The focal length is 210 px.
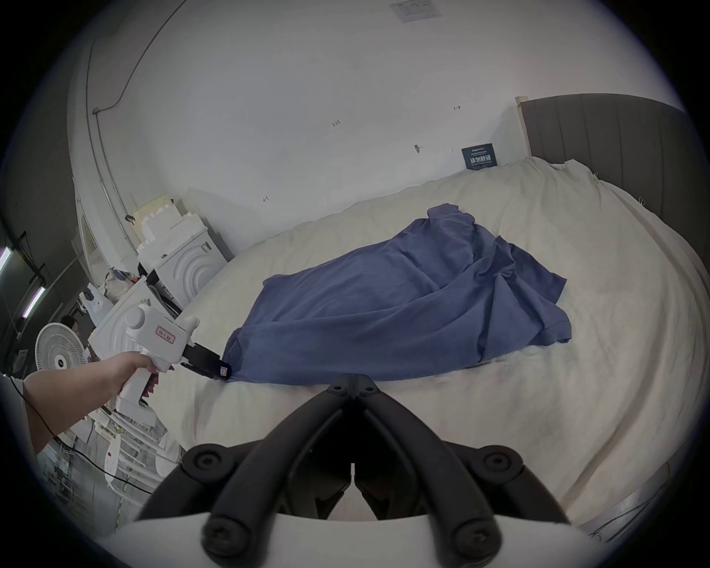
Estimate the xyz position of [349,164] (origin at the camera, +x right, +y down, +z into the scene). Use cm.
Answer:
(-3.2, -64.6, 101.0)

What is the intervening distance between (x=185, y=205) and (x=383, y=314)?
6.675 ft

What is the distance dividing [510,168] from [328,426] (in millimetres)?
1010

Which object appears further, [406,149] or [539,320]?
[406,149]

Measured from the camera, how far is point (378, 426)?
0.065m

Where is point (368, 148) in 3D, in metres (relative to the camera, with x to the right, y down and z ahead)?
(0.070, -0.703, 0.937)

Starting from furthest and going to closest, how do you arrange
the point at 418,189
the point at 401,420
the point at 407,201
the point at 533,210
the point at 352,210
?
1. the point at 352,210
2. the point at 418,189
3. the point at 407,201
4. the point at 533,210
5. the point at 401,420

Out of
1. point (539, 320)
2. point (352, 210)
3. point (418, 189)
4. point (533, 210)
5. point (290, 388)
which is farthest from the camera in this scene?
point (352, 210)

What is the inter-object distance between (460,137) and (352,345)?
1.087m

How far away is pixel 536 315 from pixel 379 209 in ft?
2.304

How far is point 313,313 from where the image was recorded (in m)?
0.405

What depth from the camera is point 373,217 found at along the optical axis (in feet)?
2.418

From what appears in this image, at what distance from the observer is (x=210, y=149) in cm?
105.1

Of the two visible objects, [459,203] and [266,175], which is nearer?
[459,203]

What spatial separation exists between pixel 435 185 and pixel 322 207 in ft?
2.215

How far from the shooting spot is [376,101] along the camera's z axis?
30.40 inches

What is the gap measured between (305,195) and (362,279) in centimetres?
96.8

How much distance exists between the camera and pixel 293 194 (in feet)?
3.873

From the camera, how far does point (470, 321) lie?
23.8 cm

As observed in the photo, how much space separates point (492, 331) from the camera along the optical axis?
21.6cm

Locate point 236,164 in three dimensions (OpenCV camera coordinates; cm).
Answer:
(-79.0, -80.1, 111.0)

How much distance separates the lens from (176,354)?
25.5 cm
